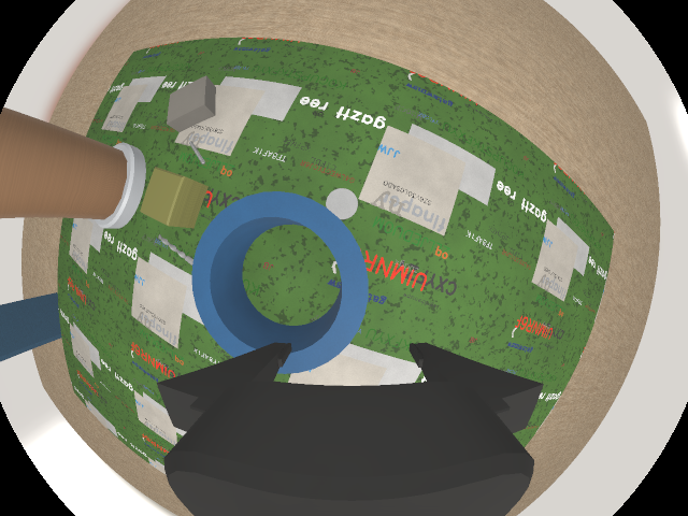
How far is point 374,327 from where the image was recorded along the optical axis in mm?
169

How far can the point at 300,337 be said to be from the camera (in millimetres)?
143

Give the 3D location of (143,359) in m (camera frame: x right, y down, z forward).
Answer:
(-0.220, 0.111, 0.169)

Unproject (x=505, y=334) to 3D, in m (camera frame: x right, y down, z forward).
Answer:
(0.152, 0.072, 0.172)

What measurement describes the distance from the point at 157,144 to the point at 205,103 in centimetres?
7.3

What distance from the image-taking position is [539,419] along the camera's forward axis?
18.3cm

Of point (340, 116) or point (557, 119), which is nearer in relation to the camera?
point (340, 116)

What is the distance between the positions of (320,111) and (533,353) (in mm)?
311

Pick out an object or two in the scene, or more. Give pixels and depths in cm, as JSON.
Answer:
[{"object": "cube", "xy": [173, 199], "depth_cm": 12.5}, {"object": "coin", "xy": [342, 203], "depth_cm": 16.1}, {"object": "block", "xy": [191, 104], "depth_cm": 13.5}]

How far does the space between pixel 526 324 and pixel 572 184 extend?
0.565ft

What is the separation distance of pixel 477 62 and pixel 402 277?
163.9 cm

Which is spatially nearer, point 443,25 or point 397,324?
point 397,324

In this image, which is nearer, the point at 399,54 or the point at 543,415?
the point at 543,415

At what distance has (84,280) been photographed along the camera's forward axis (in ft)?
0.53

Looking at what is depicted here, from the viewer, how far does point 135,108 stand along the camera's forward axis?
151 mm

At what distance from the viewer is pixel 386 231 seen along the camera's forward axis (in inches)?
6.49

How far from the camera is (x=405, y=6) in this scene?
2.852 feet

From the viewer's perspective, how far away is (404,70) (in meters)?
0.16
